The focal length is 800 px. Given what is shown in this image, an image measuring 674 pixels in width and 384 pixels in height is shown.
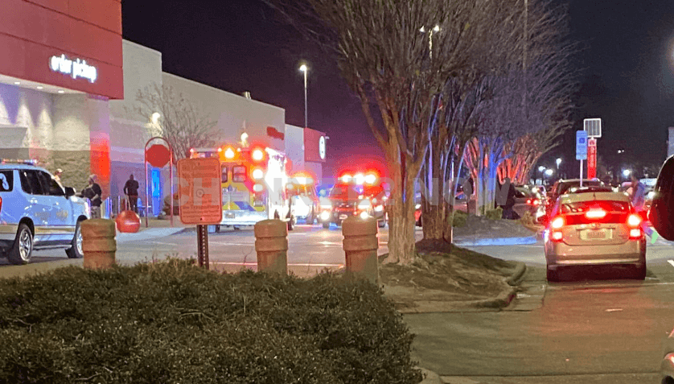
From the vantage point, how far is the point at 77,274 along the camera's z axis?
7.36m

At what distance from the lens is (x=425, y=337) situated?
9.62 metres

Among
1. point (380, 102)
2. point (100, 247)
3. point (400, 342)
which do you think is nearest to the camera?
point (400, 342)

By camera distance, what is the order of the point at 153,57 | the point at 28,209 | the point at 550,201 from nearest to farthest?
the point at 28,209 → the point at 550,201 → the point at 153,57

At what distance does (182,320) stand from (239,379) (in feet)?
5.26

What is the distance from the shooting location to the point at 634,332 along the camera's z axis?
9.62 m

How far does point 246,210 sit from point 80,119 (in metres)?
7.78

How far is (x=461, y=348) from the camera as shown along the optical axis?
29.7 feet

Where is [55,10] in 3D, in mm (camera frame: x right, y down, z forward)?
(-9007, -5808, 25719)

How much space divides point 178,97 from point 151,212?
6.89m

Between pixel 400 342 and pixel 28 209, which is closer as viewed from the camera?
pixel 400 342

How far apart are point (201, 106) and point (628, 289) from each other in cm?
3729

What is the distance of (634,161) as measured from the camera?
72688 millimetres

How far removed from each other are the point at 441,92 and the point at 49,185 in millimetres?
8633

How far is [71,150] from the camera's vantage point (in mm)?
28656

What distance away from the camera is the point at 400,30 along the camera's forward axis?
12.4 metres

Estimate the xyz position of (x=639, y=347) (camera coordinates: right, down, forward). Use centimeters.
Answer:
(332, 171, 884)

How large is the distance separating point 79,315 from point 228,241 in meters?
16.8

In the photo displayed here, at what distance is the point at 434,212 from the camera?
16.1m

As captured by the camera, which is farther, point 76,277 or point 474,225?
point 474,225

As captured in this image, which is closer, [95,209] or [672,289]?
[672,289]

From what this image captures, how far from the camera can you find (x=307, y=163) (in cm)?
7025

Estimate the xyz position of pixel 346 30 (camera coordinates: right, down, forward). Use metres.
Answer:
(0.14, -2.53, 12.59)
